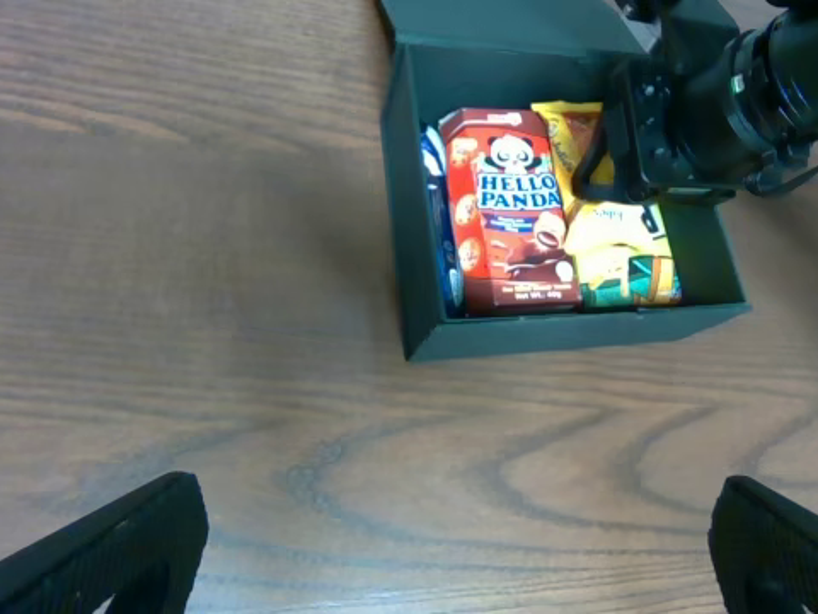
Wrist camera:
in-plane offset from the gripper axis to the lid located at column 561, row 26: right: 76mm and up: 80mm
the Hello Panda box located at column 501, row 179 left/right of gripper: right
tool tip to the lid along axis: 373mm
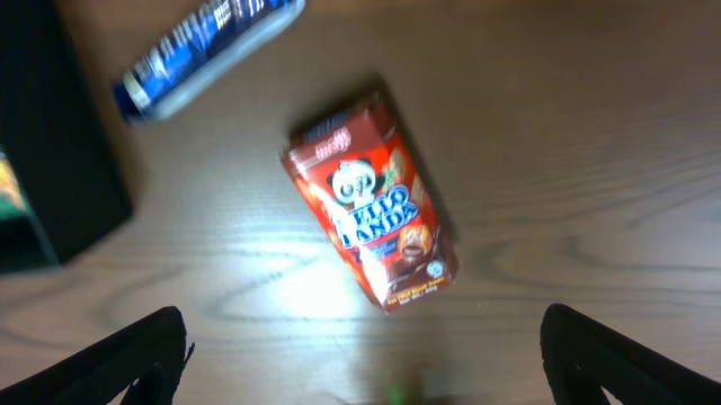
tool tip to the Hello Panda box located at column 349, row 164 along axis: 156mm
